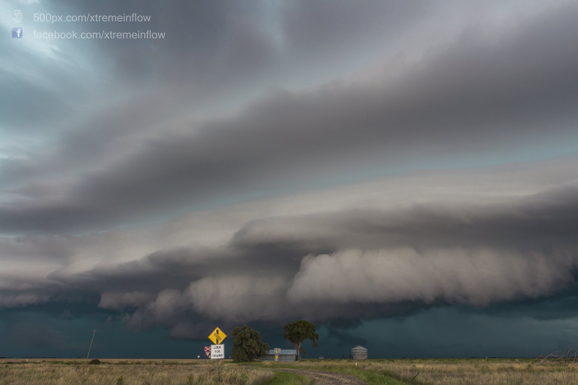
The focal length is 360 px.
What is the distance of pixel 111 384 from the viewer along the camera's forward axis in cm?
2209

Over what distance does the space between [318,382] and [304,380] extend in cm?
167

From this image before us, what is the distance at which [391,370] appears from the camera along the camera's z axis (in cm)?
4000

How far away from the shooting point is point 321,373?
4166 centimetres

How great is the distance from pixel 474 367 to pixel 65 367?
56.2m

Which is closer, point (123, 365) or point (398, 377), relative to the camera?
point (398, 377)

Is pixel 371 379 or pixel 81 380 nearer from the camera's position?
pixel 81 380

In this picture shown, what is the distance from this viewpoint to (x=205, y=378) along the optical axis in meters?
25.9

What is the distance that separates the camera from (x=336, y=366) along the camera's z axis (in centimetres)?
5475

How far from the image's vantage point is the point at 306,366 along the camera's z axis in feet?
202

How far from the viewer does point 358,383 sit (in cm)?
2948

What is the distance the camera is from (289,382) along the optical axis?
2878cm

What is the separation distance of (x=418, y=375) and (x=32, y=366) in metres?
54.2

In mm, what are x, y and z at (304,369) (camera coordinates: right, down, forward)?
(2292, 26839, 54312)

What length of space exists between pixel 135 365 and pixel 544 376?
63020mm

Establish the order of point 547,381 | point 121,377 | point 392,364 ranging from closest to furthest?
point 121,377 < point 547,381 < point 392,364

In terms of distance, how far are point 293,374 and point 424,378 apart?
13.9 metres

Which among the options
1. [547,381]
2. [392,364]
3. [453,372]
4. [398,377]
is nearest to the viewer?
[547,381]

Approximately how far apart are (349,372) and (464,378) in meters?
14.0

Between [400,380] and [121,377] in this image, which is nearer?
[121,377]

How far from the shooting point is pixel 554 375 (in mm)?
32250

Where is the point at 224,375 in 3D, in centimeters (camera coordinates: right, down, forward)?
(-489, 1395, 2723)

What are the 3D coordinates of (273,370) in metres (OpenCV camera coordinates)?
(-2.09, 23.37, 46.84)
